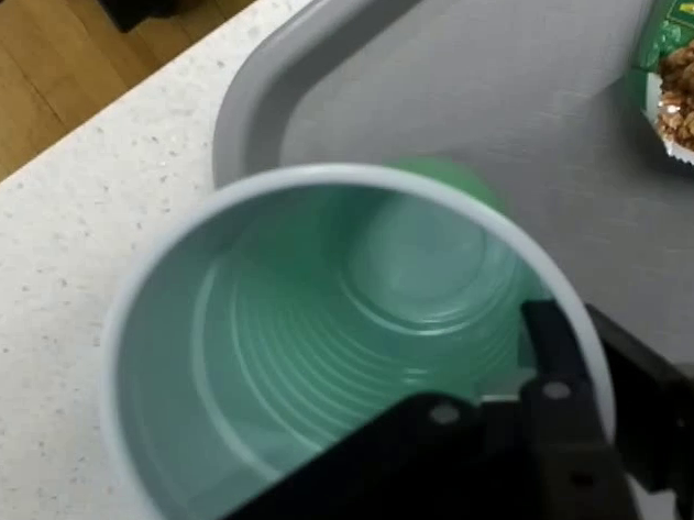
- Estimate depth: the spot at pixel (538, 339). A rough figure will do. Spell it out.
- Fourteen centimetres.
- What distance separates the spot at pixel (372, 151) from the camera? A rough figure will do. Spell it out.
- Twenty-nine centimetres.
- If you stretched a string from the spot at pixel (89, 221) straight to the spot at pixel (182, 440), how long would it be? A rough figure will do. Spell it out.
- Fifteen centimetres.
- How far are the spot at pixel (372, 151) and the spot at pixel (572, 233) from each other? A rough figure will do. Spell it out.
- Eight centimetres.
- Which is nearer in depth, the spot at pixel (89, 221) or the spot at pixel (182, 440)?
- The spot at pixel (182, 440).
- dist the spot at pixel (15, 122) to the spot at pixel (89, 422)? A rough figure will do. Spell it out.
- One hundred centimetres.
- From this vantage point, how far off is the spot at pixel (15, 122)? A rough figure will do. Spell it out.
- One hundred twenty-three centimetres.
